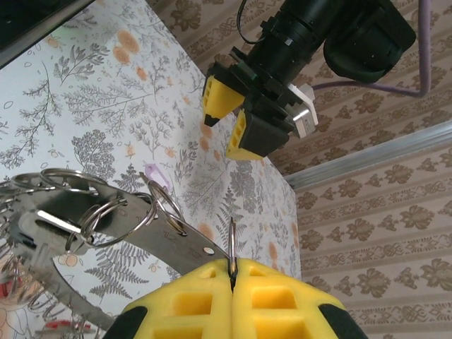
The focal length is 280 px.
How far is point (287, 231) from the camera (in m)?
0.726
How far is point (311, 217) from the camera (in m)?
0.847
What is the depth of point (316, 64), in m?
0.660
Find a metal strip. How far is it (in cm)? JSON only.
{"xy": [435, 135], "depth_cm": 74.9}
